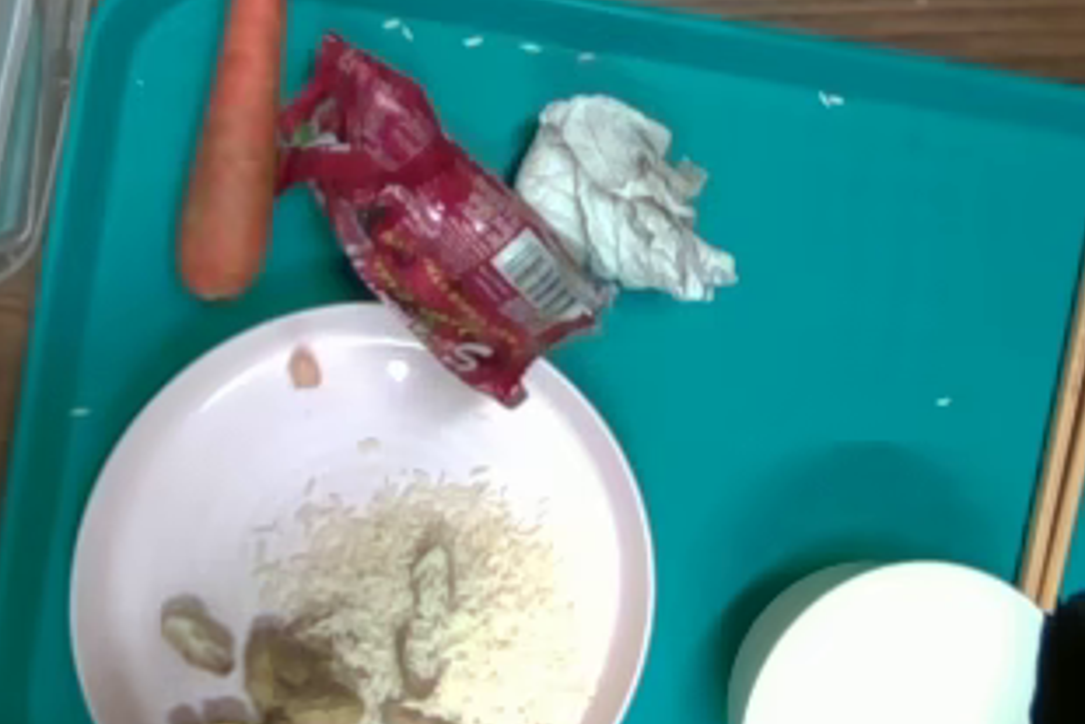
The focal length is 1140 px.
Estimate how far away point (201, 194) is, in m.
0.356
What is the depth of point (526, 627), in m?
0.380
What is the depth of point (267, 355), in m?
0.372
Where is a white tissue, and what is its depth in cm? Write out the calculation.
Pixel: (603, 183)
Endpoints: (544, 115), (714, 285)
Size in the image = √((714 − 544)² + (285 − 115)²) = 240 px
True size ≈ 7.7 cm
Distance = focal length × true size ÷ size in the image = 1140 × 7.7 ÷ 240 = 36.6 cm
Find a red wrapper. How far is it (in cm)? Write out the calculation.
Pixel: (453, 250)
Endpoints: (304, 91), (545, 350)
Size in the image = √((545 − 304)² + (350 − 91)²) = 354 px
True size ≈ 11.5 cm
Distance = focal length × true size ÷ size in the image = 1140 × 11.5 ÷ 354 = 37.0 cm
